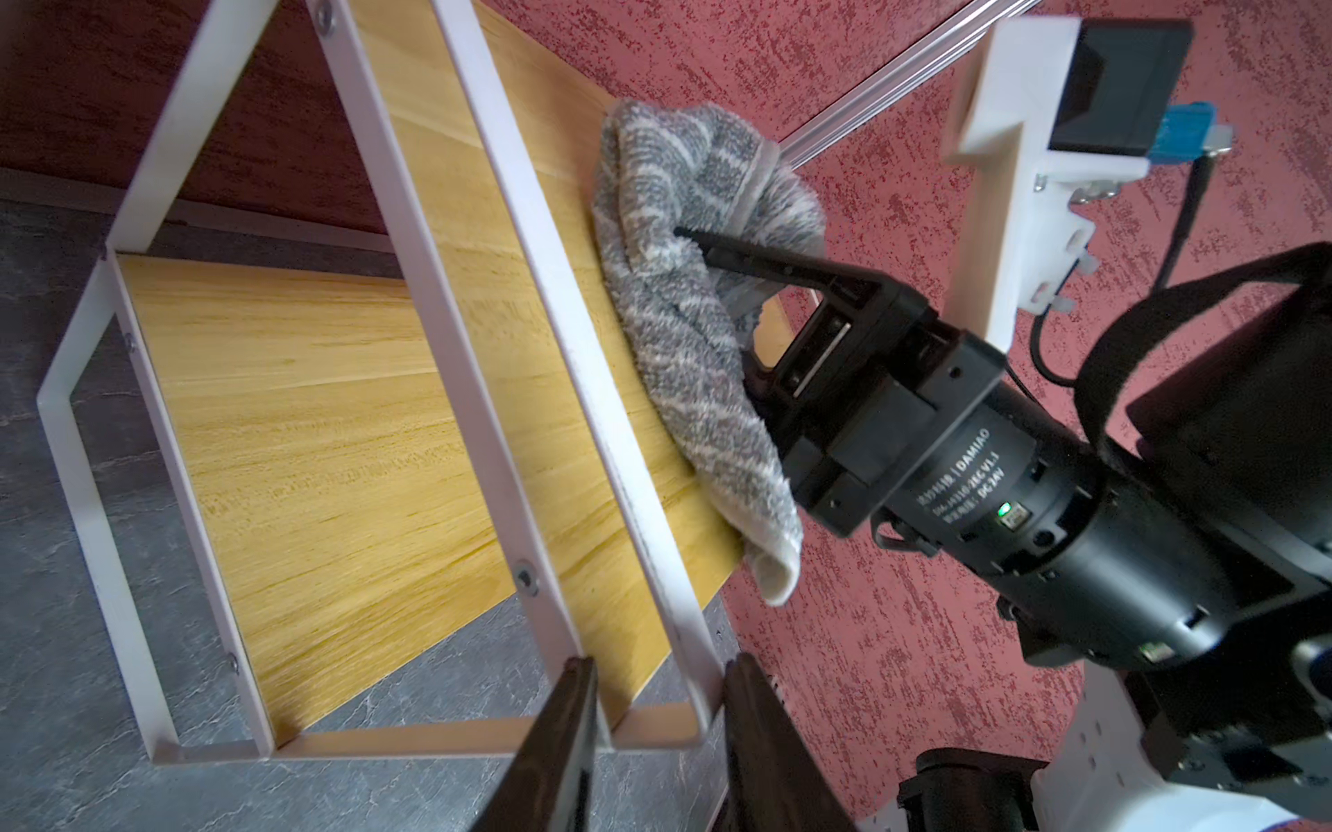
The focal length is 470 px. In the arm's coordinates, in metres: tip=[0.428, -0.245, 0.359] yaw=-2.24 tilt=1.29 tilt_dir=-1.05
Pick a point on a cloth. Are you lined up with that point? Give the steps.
Cloth: pixel (669, 309)
Spot straight below the gripper: (661, 677)
Offset right in the picture ~ -0.002 m
Offset up in the picture ~ 0.098 m
Picture right, in the arm's axes = (cos(yaw), sin(yaw)) = (cos(-2.24), sin(-2.24)) = (-0.620, -0.784)
Picture up, in the arm's axes = (-sin(yaw), cos(yaw)) = (0.784, -0.620)
Move = offset right * picture right + offset up * picture up = -0.002 * (-0.620, -0.784) + 0.098 * (0.784, -0.620) = (0.078, -0.059) m
New position = tip + move = (0.428, -0.245) + (0.078, -0.059) = (0.506, -0.304) m
Distance to move = sqrt(0.078**2 + (-0.059)**2) = 0.098 m
Lined up (within 0.02 m)? 0.098 >= 0.02, so no
